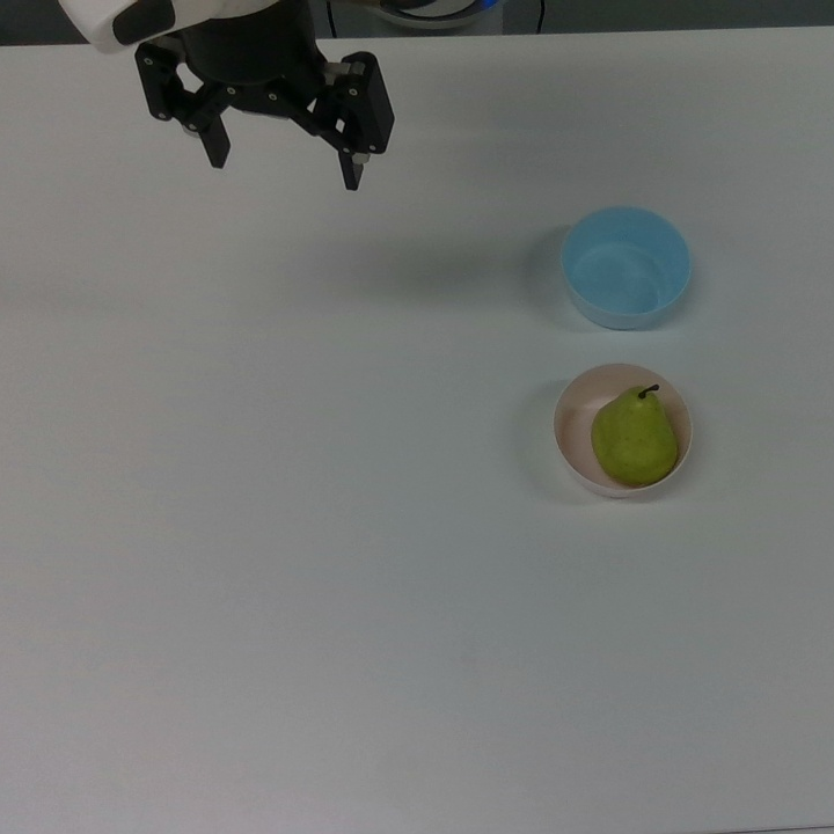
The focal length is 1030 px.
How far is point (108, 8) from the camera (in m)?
0.498
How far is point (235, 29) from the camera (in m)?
0.547
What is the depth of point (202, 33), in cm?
55.2
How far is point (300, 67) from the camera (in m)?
0.601
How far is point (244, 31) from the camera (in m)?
0.550
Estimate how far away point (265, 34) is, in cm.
55.7
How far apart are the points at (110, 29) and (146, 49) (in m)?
0.109
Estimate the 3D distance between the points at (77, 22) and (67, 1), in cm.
1.0
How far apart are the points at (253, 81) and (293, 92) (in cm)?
3.9
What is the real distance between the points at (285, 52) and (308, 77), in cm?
3.0
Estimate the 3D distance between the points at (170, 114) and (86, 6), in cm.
15.7
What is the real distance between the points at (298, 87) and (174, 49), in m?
0.078
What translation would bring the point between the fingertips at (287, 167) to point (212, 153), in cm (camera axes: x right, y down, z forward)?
-4.7, -0.6, -1.5
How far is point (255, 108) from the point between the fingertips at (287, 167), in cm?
6.8
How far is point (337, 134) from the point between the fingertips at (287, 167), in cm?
7.4
